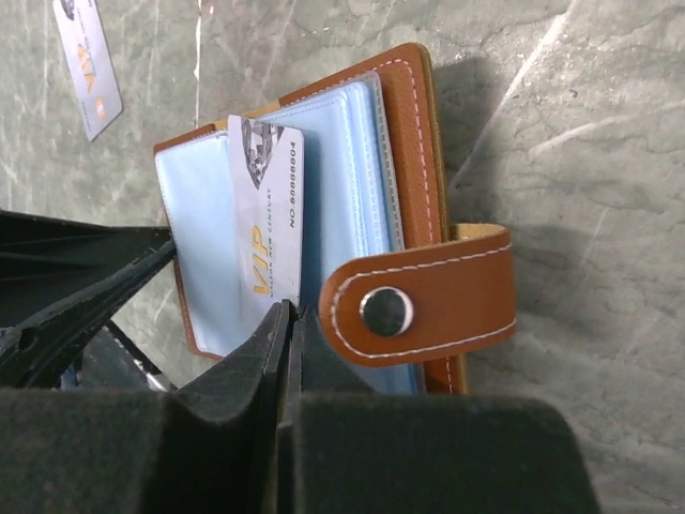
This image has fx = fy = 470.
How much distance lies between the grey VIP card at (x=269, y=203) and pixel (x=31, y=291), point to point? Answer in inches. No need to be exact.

About 4 inches, straight-line.

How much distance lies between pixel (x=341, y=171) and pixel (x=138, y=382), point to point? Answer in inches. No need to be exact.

About 10 inches, straight-line.

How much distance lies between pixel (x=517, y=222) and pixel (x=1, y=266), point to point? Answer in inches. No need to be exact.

About 7 inches, straight-line.

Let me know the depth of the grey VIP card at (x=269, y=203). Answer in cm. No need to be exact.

Somewhere near 14 centimetres.

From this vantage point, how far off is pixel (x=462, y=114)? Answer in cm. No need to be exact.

The camera is 12 centimetres from pixel (x=462, y=114).

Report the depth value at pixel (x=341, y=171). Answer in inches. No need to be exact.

The depth is 5 inches.

